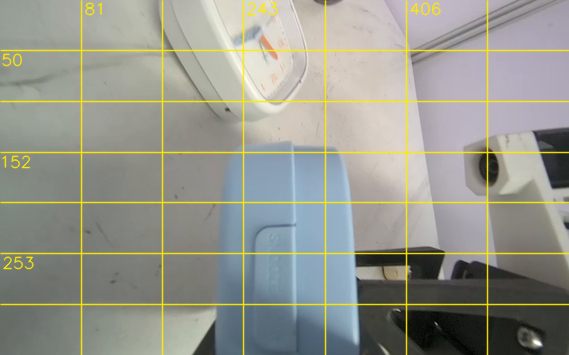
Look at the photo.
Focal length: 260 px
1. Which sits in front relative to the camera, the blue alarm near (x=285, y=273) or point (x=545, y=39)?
blue alarm near (x=285, y=273)
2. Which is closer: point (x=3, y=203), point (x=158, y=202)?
point (x=3, y=203)
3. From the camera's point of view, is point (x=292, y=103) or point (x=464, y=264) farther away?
point (x=292, y=103)
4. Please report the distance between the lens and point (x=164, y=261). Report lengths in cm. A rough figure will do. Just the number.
14
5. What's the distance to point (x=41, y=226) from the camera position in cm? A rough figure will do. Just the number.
10
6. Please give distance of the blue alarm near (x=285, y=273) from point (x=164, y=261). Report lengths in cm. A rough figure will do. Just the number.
9
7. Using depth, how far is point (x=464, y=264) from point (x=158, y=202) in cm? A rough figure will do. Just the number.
20
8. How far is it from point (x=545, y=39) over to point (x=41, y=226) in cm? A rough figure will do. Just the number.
91
